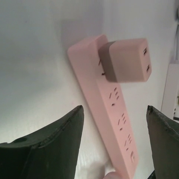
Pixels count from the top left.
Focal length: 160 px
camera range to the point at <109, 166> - 261 millimeters
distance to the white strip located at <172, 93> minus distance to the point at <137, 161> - 99 millimeters
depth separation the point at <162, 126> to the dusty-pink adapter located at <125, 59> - 60 millimeters
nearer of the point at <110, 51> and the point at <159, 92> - The point at <110, 51>
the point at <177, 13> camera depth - 359 millimeters
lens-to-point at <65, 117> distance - 117 millimeters
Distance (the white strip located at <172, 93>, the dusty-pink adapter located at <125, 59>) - 276 millimeters
